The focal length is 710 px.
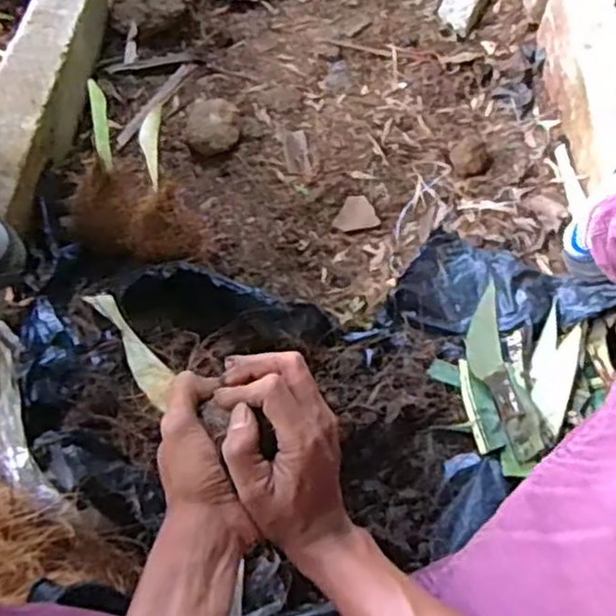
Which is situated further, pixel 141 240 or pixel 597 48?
pixel 597 48

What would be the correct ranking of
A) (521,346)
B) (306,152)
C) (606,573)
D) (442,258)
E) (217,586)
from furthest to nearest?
(306,152) > (442,258) > (521,346) > (217,586) > (606,573)

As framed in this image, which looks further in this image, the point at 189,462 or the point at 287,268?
the point at 287,268

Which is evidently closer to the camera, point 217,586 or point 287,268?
point 217,586

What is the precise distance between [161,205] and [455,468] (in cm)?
46.1

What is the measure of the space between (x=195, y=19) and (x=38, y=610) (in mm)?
1019

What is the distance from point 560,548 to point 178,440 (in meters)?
0.242

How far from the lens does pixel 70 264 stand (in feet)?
2.994

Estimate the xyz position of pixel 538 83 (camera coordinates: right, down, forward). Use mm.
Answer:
(394, -382, 1171)

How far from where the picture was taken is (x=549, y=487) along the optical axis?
0.456 m

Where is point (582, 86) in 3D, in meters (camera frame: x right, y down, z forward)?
(0.402, -0.324, 1.003)

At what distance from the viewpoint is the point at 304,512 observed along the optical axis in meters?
0.485

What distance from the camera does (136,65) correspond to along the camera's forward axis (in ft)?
3.744

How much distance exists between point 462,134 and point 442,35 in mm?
257

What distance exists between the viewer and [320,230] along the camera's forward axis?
3.279 ft

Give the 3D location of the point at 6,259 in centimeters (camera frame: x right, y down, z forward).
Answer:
(-30.1, -5.0, 72.1)

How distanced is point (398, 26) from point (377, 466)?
0.818 meters

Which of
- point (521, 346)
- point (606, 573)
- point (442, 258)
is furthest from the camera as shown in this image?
point (442, 258)

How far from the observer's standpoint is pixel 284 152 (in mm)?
1066

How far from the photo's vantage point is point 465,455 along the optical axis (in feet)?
2.617

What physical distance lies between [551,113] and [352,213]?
0.386m

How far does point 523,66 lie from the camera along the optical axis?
1177 millimetres

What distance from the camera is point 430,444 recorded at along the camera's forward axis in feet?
2.657
